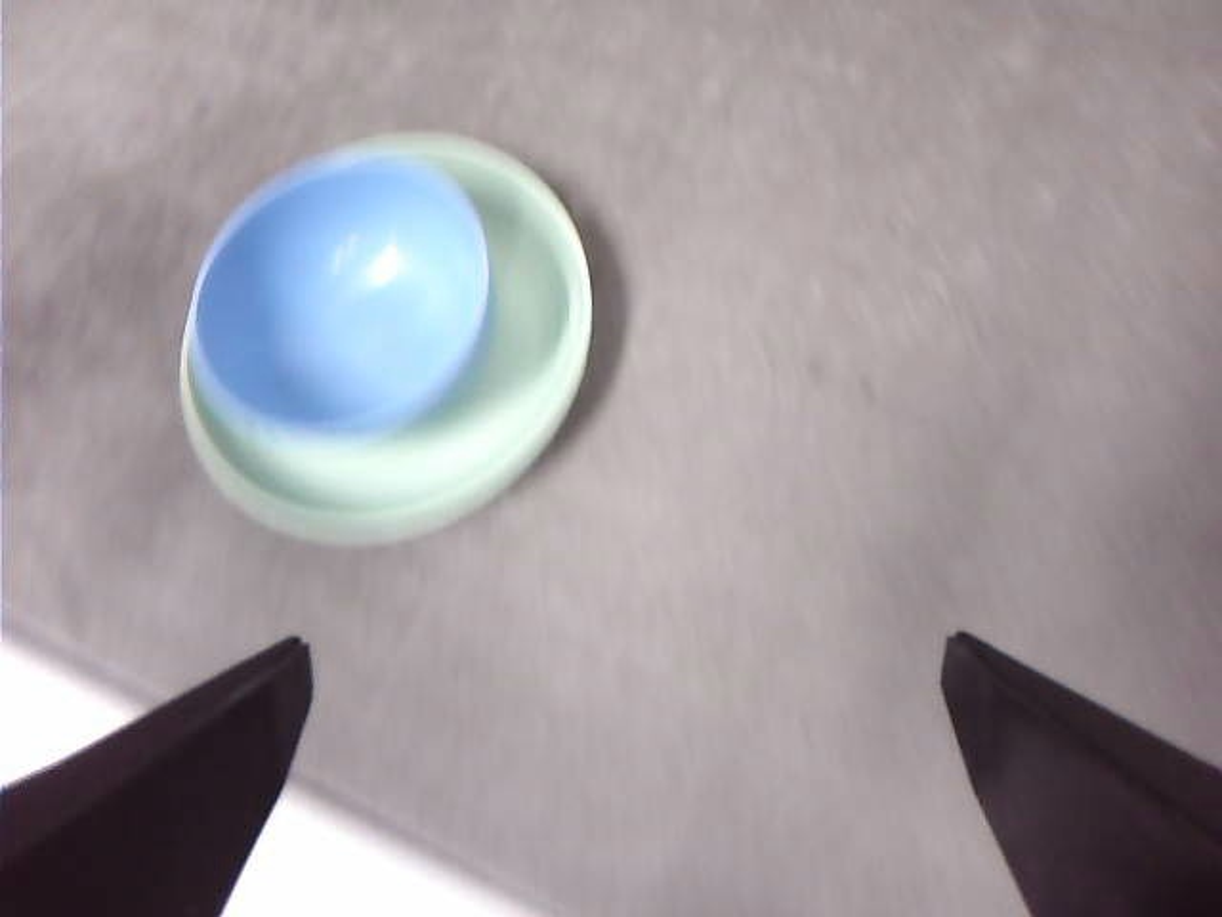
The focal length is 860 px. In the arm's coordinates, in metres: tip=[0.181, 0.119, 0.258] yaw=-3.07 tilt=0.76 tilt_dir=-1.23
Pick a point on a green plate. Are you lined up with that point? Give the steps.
Green plate: pixel (340, 491)
Where the gripper would land, going straight down: (767, 736)
Offset right in the picture: about -0.191 m
Offset up in the picture: about 0.108 m
Picture right, in the arm's axes = (cos(yaw), sin(yaw)) = (cos(-3.07), sin(-3.07)) = (-0.997, -0.072)
Picture up, in the arm's axes = (-sin(yaw), cos(yaw)) = (0.072, -0.997)
Move = offset right * picture right + offset up * picture up = -0.191 * (-0.997, -0.072) + 0.108 * (0.072, -0.997) = (0.198, -0.094) m
Target = tip + move = (0.181, 0.119) + (0.198, -0.094) = (0.379, 0.025) m
Length of the move = sqrt(0.198^2 + (-0.094)^2) = 0.219 m
Lined up (within 0.02 m)? 0.219 >= 0.02, so no
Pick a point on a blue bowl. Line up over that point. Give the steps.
Blue bowl: pixel (340, 300)
Where the gripper would land, going straight down: (767, 736)
Offset right in the picture: about -0.191 m
Offset up in the picture: about 0.198 m
Picture right, in the arm's axes = (cos(yaw), sin(yaw)) = (cos(-3.07), sin(-3.07)) = (-0.997, -0.072)
Picture up, in the arm's axes = (-sin(yaw), cos(yaw)) = (0.072, -0.997)
Move = offset right * picture right + offset up * picture up = -0.191 * (-0.997, -0.072) + 0.198 * (0.072, -0.997) = (0.205, -0.184) m
Target = tip + move = (0.181, 0.119) + (0.205, -0.184) = (0.386, -0.065) m
Length of the move = sqrt(0.205^2 + (-0.184)^2) = 0.275 m
Lined up already (within 0.02 m)? 0.275 >= 0.02, so no
